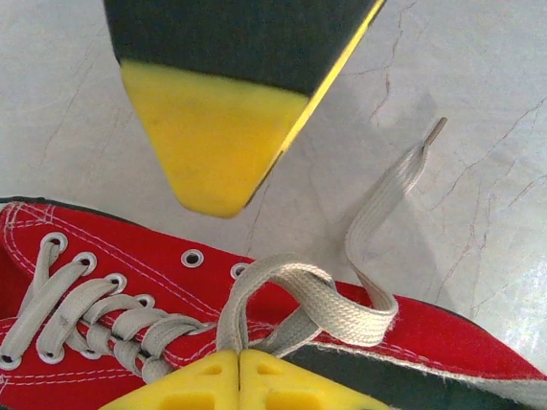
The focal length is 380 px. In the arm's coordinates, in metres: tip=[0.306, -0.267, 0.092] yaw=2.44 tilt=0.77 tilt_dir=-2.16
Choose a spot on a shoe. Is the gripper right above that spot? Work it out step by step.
Shoe: at (71, 306)
Spot straight below the gripper: (257, 363)
Gap right in the picture ≈ -0.060 m
Gap up in the picture ≈ 0.020 m
Picture right, in the arm's axes = (cos(yaw), sin(yaw)) = (cos(2.44), sin(2.44)) = (-0.764, 0.645)
Picture up, in the arm's axes = (-sin(yaw), cos(yaw)) = (-0.645, -0.764)
Move = gap right × picture right + gap up × picture up = -0.060 × (-0.764, 0.645) + 0.020 × (-0.645, -0.764) = (0.033, -0.054) m
Goal = tip + move = (0.306, -0.267) + (0.033, -0.054) = (0.339, -0.321) m
Length of the move = √(0.033² + (-0.054)²) = 0.063 m
Lined up (within 0.02 m)? 0.063 ≥ 0.02, so no
